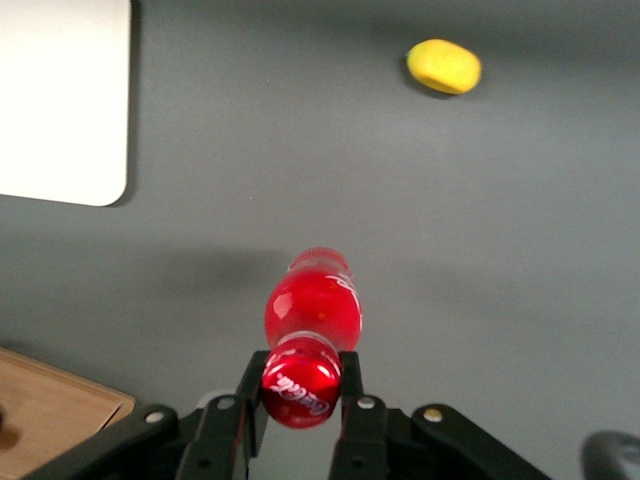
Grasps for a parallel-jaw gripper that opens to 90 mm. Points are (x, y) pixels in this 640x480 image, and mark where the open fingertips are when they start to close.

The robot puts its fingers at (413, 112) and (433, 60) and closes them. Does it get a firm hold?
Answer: No

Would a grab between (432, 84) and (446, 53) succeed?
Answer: No

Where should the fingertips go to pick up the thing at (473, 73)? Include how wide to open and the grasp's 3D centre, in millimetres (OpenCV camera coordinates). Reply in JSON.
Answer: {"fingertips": [[428, 97], [450, 39]], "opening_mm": 71, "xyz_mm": [140, -209, 467]}

